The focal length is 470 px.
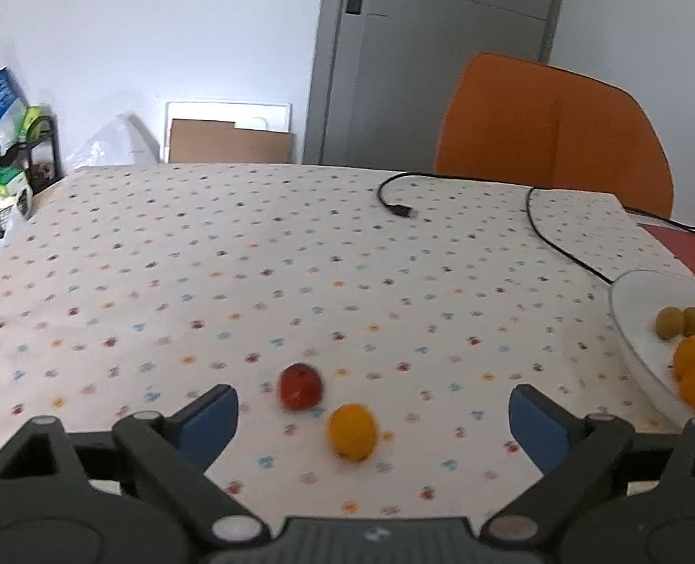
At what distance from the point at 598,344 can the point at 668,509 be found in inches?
11.70

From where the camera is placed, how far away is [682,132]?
95.3 cm

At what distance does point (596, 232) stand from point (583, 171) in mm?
334

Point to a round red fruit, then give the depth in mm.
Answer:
(302, 387), 236 mm

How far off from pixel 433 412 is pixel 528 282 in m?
0.179

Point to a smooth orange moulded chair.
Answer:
(555,135)

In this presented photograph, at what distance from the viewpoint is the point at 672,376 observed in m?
0.279

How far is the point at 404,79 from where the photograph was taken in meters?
1.586

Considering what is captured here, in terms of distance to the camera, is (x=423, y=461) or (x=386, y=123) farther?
(x=386, y=123)

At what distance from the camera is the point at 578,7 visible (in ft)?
4.391

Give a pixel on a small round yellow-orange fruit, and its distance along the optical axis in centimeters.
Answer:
(353, 430), 21.4 centimeters

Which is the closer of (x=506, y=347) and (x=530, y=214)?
(x=506, y=347)

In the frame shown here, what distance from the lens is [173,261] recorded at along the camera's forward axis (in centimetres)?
34.5

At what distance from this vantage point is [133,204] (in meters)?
0.415

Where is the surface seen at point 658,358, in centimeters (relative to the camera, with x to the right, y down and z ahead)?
(23.3, 5.8, 29.7)

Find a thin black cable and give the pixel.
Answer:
(399,210)

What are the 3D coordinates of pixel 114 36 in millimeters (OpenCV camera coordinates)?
(-856, -877, 1389)

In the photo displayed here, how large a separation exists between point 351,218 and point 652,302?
0.279 metres

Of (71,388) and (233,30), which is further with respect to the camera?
(233,30)

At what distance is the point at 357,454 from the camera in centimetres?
21.3

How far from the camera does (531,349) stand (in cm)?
29.8
